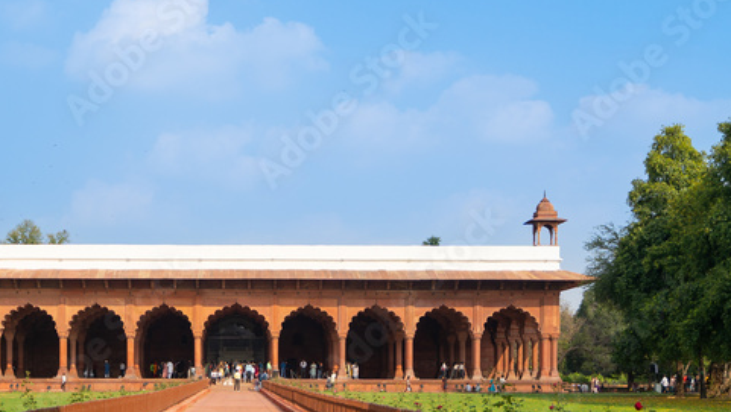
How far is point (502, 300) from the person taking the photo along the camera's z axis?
47549mm

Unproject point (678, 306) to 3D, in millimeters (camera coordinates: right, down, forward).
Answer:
(9802, 3212, 33962)

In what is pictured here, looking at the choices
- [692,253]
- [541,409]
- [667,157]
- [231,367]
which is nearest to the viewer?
[541,409]

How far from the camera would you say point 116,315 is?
49.5m

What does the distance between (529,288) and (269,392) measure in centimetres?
1488

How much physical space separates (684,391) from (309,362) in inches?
730

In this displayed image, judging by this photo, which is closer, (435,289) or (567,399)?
(567,399)

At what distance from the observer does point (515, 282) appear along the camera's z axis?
46900mm

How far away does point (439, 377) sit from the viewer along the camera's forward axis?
53.3m

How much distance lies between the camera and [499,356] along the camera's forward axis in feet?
179

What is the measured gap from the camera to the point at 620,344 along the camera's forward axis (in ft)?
133

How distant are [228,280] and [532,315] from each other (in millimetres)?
13940

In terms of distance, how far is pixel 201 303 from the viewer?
4575 cm

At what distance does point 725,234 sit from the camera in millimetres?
31689

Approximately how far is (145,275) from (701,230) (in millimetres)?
22708

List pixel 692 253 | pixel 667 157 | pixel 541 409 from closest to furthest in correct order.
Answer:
pixel 541 409 < pixel 692 253 < pixel 667 157

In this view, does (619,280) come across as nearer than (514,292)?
Yes

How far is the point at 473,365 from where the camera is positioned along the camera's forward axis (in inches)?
1899

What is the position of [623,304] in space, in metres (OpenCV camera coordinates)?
(10.01, 3.91, 41.80)

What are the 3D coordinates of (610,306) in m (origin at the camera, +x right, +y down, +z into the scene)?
(10.29, 4.31, 45.31)

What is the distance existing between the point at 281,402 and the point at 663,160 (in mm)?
21002

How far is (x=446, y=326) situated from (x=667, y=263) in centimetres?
1885

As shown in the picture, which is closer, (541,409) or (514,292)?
(541,409)
